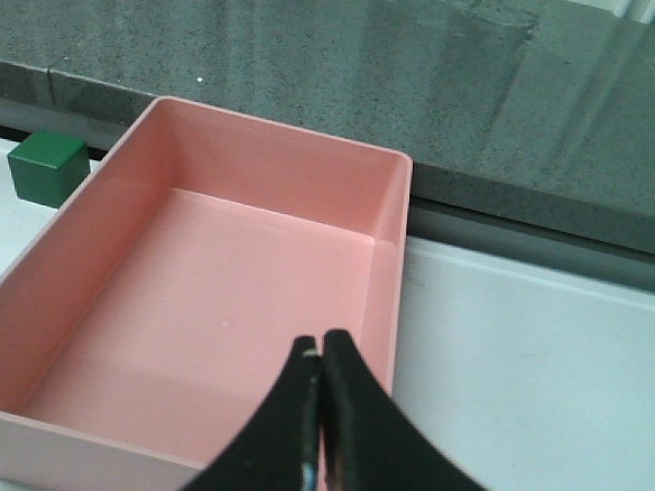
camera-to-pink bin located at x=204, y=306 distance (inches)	18.0
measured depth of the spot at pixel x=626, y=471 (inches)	16.9
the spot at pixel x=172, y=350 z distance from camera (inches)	16.6
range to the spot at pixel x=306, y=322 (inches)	18.3
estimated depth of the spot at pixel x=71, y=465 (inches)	11.9
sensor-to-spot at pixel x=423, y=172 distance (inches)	20.3
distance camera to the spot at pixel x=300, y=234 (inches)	21.3
